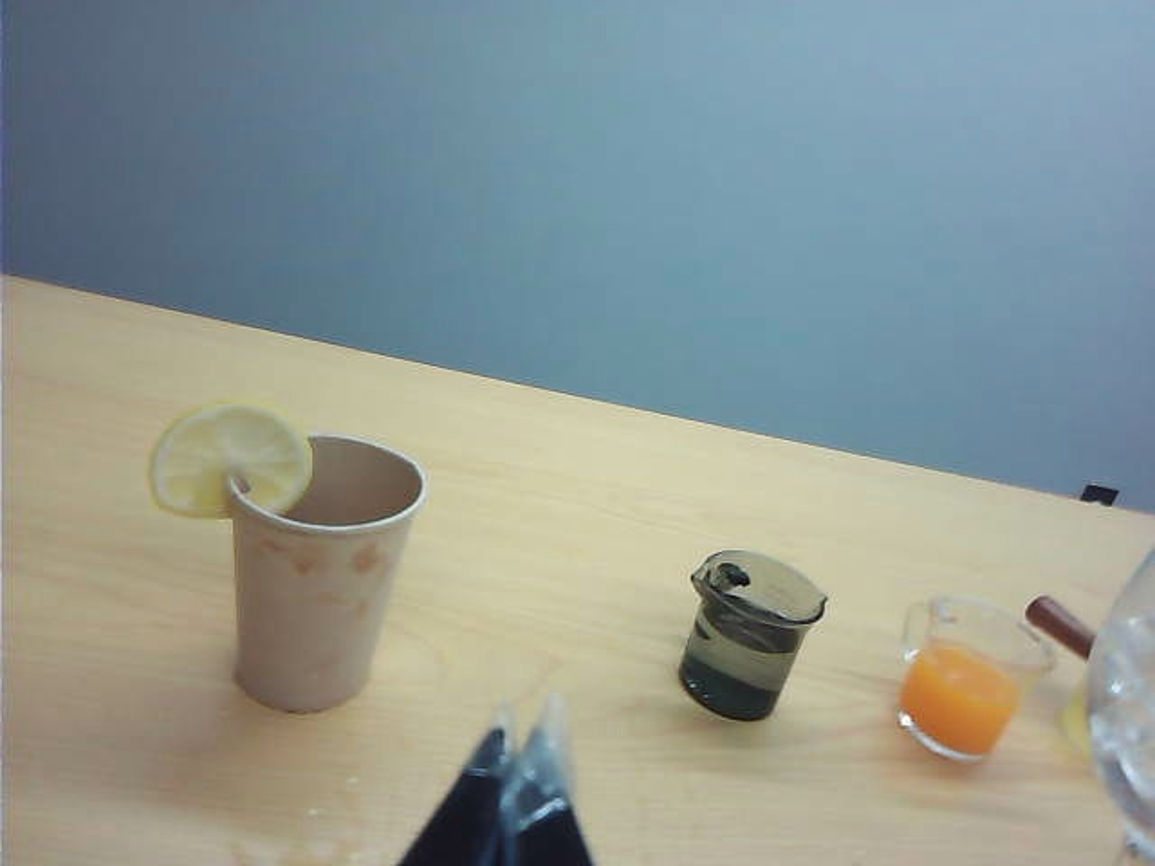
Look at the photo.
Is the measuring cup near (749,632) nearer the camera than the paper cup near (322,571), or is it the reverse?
It's the paper cup.

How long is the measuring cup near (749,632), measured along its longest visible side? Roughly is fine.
Estimated 3 inches.

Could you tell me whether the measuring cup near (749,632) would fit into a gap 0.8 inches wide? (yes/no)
No

